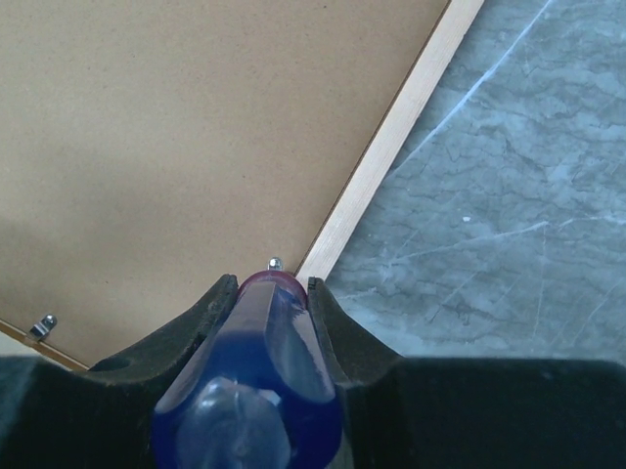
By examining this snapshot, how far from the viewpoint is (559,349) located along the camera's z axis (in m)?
0.258

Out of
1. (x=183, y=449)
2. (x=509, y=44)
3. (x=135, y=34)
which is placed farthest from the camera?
(x=509, y=44)

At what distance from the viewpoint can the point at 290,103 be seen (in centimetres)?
22.9

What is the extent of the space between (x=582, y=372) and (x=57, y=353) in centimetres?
26.8

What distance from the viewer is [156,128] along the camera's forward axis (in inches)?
8.93

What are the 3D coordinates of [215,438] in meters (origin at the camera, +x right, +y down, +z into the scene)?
(-0.014, 0.029, 0.060)

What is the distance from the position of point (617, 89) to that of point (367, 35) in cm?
14.6

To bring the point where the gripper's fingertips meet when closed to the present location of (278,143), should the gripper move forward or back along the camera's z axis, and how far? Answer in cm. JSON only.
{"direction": "forward", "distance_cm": 8.2}

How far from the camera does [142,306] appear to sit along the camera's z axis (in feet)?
0.771

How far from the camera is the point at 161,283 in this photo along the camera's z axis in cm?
23.4

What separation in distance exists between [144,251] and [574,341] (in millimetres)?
256

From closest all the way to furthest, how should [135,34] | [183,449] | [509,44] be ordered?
[183,449], [135,34], [509,44]

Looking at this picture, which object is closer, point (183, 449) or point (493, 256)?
point (183, 449)

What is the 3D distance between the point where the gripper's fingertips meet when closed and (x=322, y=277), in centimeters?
8.4

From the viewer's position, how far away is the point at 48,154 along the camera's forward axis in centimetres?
22.6

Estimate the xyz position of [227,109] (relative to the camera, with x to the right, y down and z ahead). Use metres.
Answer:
(-0.047, -0.068, 0.228)

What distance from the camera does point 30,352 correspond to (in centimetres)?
22.5

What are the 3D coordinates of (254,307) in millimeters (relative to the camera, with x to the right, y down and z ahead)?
(-14, 18, 103)

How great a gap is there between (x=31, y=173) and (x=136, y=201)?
0.200 ft

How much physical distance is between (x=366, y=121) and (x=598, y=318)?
0.588ft

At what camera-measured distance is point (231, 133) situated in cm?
22.9

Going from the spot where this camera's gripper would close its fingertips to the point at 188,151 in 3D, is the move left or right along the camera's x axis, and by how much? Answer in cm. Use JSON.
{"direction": "left", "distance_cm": 5.4}

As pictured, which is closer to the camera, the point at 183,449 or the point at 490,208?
the point at 183,449

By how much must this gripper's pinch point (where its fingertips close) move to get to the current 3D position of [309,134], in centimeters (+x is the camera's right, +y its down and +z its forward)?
(1.2, -7.3, 8.2)

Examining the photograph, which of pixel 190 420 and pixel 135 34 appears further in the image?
pixel 135 34

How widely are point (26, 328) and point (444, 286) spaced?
24.3 centimetres

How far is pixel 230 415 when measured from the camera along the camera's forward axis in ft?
0.199
